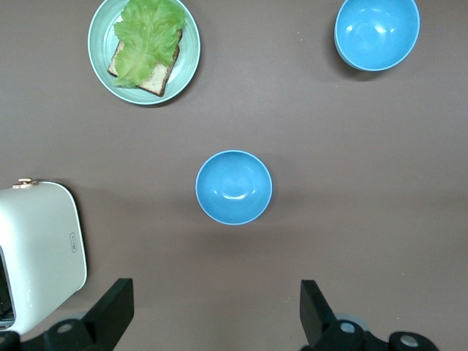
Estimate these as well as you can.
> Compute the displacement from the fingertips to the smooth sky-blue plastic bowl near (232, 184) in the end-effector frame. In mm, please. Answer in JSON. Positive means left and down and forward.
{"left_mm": -3, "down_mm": -18, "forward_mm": 377}
